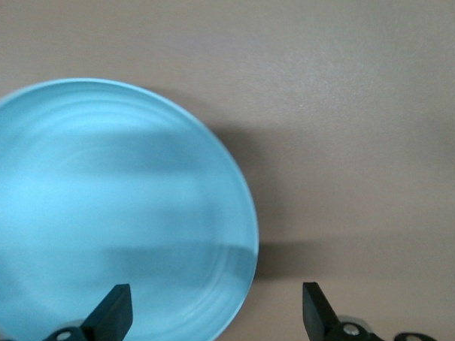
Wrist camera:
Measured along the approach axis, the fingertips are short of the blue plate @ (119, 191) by 3.7 centimetres.
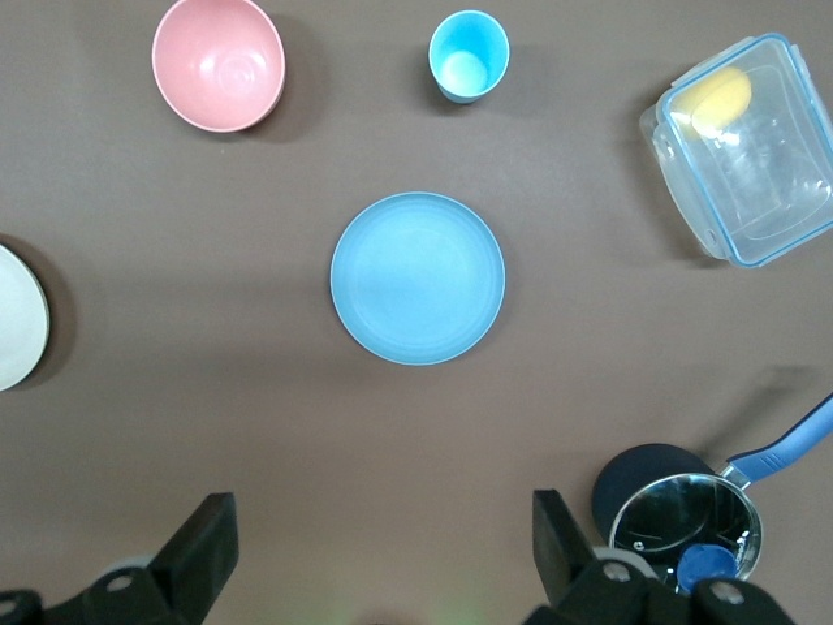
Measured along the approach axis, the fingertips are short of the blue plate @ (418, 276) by 44.0 centimetres.
